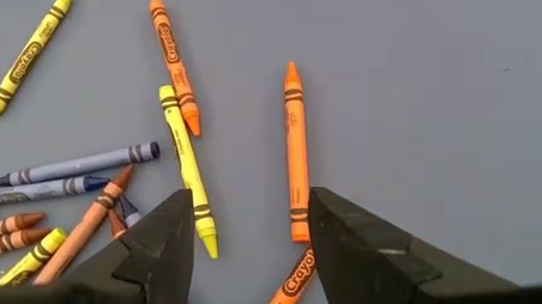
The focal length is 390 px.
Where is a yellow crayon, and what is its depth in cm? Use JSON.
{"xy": [188, 166], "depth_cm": 18.9}
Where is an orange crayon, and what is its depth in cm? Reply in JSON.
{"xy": [83, 231], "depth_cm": 18.7}
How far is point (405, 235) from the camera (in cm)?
7.6
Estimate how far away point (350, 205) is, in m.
0.093
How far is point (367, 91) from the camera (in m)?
0.196
